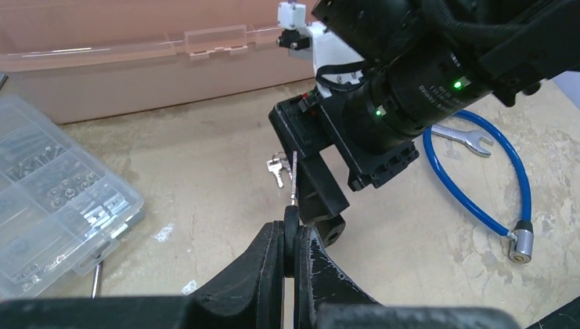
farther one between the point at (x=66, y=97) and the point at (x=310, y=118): the point at (x=66, y=97)
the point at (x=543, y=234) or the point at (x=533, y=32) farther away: the point at (x=543, y=234)
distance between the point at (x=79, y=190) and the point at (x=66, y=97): 11 cm
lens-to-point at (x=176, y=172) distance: 42 cm
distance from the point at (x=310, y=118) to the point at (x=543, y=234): 42 cm
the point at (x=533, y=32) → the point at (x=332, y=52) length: 15 cm
